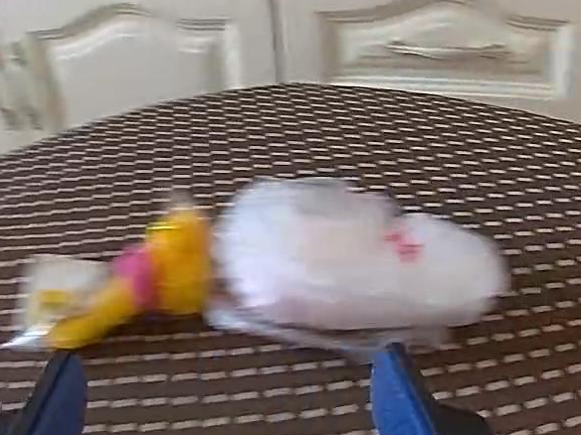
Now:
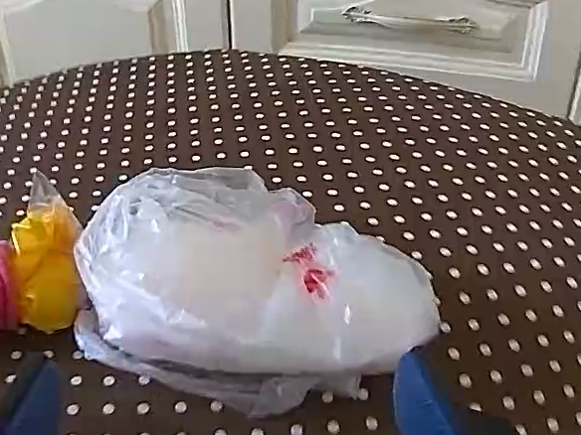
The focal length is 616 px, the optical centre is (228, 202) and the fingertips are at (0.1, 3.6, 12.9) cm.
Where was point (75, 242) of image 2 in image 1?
[206, 240]
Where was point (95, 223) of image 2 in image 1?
[226, 221]
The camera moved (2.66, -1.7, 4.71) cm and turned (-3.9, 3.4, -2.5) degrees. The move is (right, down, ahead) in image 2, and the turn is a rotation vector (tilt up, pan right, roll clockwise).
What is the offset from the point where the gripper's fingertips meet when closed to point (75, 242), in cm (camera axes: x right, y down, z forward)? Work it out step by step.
Match in image 1: (206, 240)
Lens distortion: small
Corrected for the turn = (206, 240) rotated by (3.9, -3.4, 2.5) degrees = (169, 196)
Parallax in x = 169 - 75 = 94 px
Pixels from centre = 169 - 228 = -59 px
Depth = (focal length * move right - pixels from centre * move ahead) / parallax = (616 * 2.66 - (-59) * 4.71) / 94 = (1638.56 - (-277.89)) / 94 = 1916.45 / 94 = 20.4 cm
Right of the camera ≈ -5.2 cm
Down from the camera ≈ 1.4 cm
Offset = (right, down, depth) - fingertips = (-5.2, 1.4, 20.4) - (0.1, 3.6, 12.9) = (-5.3, -2.2, 7.5) cm
Between the fingers? no
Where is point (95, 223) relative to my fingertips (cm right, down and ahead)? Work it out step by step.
Match in image 1: (226, 221)
Lens distortion: small
Corrected for the turn = (226, 221) rotated by (3.9, -3.4, 2.5) degrees = (189, 178)
Parallax in x = 189 - 95 = 94 px
Pixels from centre = 189 - 228 = -39 px
Depth = (focal length * move right - pixels from centre * move ahead) / parallax = (616 * 2.66 - (-39) * 4.71) / 94 = (1638.56 - (-183.69)) / 94 = 1822.25 / 94 = 19.4 cm
Right of the camera = (x - centre x) * depth / focal length = (95 - 228) * 19.4 / 616 = -4.2 cm
Down from the camera = (y - centre y) * depth / focal length = (223 - 202) * 19.4 / 616 = 0.7 cm
Offset = (right, down, depth) - fingertips = (-4.2, 0.7, 19.4) - (0.1, 3.6, 12.9) = (-4.3, -2.9, 6.5) cm
Between the fingers? no
